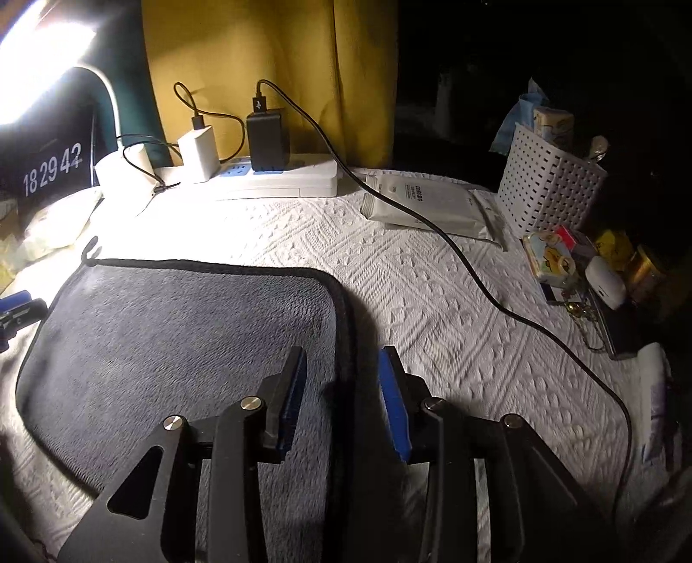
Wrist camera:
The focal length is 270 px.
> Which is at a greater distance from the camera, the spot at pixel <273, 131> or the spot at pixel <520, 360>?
The spot at pixel <273, 131> is deeper.
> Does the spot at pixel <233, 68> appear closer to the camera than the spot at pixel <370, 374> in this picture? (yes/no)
no
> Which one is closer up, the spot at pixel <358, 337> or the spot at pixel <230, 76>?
The spot at pixel <358, 337>, it seems.
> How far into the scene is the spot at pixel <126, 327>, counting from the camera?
14.9 cm.
